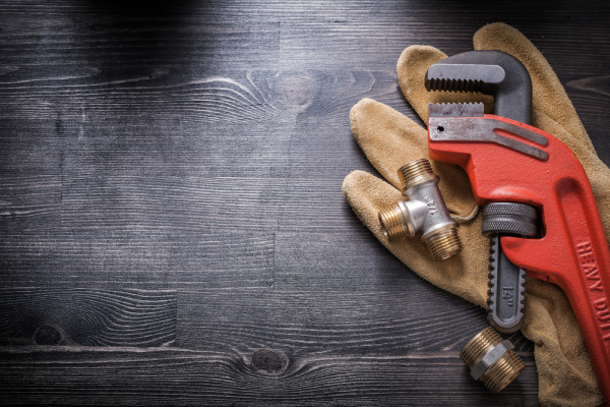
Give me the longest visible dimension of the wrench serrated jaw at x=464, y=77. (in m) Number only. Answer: 0.041
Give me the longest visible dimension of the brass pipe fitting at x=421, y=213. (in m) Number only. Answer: 0.050
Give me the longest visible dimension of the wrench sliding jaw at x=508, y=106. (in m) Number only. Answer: 0.143
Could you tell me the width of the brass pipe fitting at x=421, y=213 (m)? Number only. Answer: 0.034
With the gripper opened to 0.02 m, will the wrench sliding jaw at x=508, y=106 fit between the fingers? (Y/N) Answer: N.
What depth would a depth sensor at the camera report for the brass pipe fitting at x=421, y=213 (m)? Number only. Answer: 0.281
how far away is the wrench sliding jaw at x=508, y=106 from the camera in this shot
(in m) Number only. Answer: 0.288
